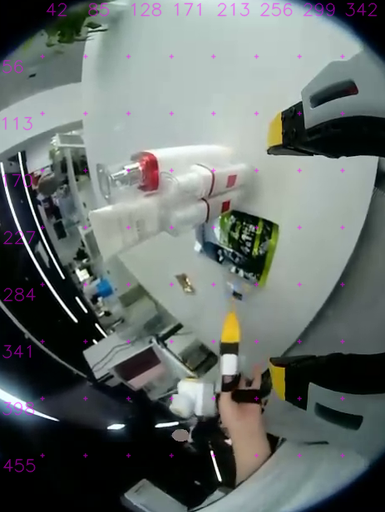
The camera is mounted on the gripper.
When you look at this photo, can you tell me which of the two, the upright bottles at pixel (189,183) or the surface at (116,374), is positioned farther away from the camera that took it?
The surface at (116,374)
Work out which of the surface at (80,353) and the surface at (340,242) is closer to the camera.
The surface at (340,242)
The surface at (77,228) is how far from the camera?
373.0cm
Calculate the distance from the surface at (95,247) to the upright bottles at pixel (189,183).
211.3cm
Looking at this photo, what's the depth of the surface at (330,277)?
17.2cm
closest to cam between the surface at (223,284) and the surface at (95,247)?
The surface at (223,284)
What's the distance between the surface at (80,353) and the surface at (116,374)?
439.8cm
